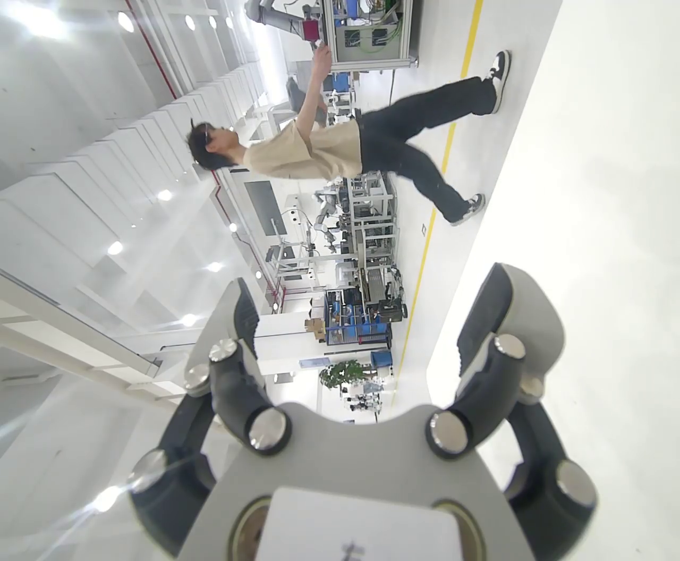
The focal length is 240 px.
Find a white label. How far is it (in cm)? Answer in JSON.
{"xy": [308, 525], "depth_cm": 4.2}
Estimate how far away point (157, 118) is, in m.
2.937
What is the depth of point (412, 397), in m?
3.970
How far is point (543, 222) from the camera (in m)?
0.271
